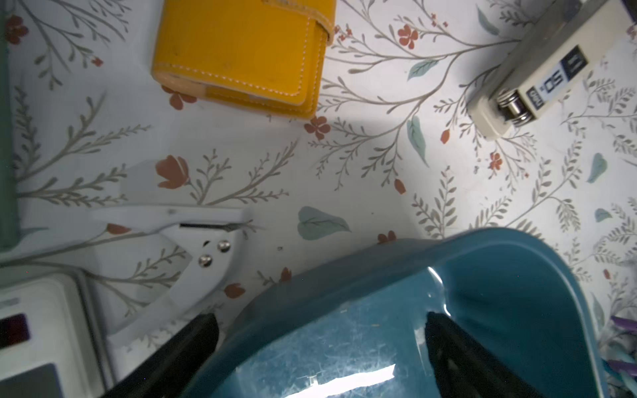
- To center the yellow wallet on the gripper's axis, what sideways and vertical motion is required?
(A) left: 3.6 cm, then down: 9.8 cm (B) right: 3.6 cm, then up: 9.8 cm (C) left: 3.6 cm, then up: 9.8 cm (D) right: 3.6 cm, then down: 9.8 cm
- C
